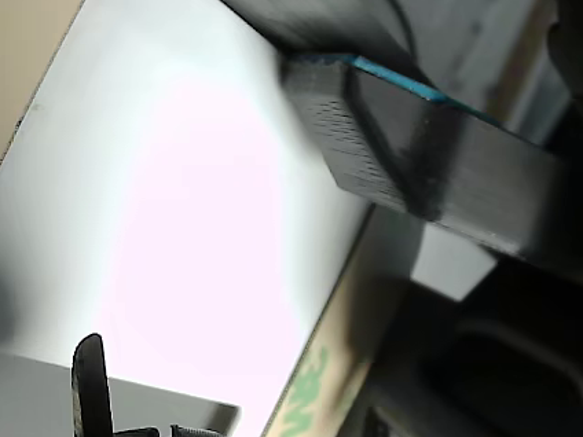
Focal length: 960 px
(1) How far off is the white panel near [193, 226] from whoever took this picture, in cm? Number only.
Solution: 16.2
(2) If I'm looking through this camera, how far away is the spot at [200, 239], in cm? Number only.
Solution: 16.5
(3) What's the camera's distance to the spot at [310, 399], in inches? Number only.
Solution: 8.4
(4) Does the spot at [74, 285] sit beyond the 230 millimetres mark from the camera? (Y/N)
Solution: N
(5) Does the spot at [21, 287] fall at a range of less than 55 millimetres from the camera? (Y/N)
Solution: N
